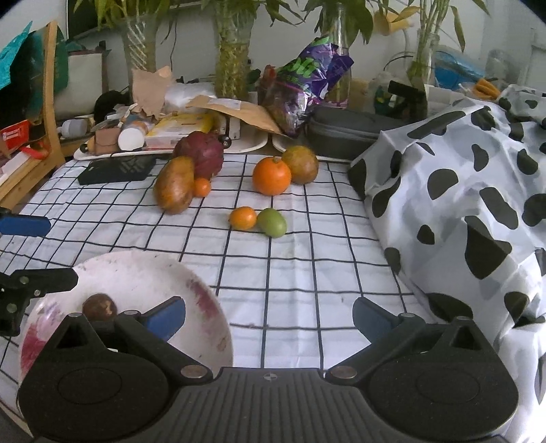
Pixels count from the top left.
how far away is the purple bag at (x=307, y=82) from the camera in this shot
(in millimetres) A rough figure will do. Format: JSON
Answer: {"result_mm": 399}
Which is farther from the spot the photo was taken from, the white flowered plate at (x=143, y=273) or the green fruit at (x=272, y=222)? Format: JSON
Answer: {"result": "green fruit"}
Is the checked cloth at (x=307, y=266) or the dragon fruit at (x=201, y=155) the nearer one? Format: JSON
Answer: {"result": "checked cloth"}
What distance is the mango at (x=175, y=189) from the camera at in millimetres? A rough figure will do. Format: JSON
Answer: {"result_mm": 288}
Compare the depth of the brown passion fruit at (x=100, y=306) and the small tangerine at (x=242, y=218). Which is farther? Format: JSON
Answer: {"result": "small tangerine"}
